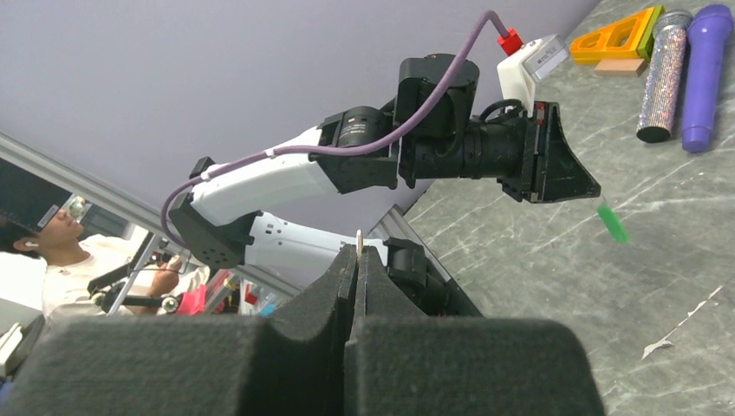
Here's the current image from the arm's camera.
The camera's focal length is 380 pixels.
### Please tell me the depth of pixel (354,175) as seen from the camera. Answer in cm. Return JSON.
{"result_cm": 37.5}

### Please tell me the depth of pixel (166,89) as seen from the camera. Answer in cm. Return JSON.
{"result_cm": 63.4}

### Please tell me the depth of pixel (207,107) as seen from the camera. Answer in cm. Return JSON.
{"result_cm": 66.6}

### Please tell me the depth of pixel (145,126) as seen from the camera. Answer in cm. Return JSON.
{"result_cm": 64.8}

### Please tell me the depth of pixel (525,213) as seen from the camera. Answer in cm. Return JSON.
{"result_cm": 61.3}

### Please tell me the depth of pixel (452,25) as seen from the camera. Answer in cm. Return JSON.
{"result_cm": 73.5}

